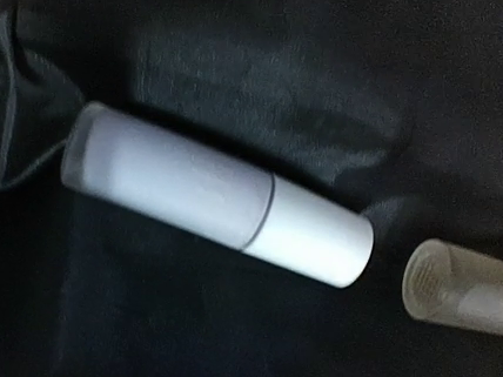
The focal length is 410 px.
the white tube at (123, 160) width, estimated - 2.9 centimeters
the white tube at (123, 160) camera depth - 12.9 centimeters
